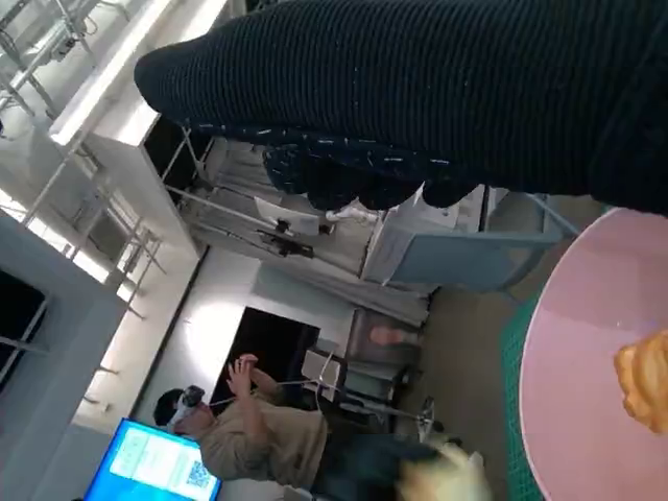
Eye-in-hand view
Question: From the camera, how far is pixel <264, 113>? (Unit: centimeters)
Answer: The camera is separated from pixel <264, 113> by 8.1 cm.

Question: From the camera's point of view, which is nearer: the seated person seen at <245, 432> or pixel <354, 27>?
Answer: Of the seated person seen at <245, 432> and pixel <354, 27>, the lower depth value goes to pixel <354, 27>.

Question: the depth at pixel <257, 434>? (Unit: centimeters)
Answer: Pixel <257, 434> lies at roughly 158.5 cm from the camera.

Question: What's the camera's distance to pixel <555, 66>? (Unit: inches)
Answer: The distance from the camera to pixel <555, 66> is 2.4 in.

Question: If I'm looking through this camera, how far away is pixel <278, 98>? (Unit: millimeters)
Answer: In this image, the depth of pixel <278, 98> is roughly 79 mm.

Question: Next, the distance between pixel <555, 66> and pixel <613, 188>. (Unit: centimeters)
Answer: A straight line from pixel <555, 66> to pixel <613, 188> would be 2.0 cm long.

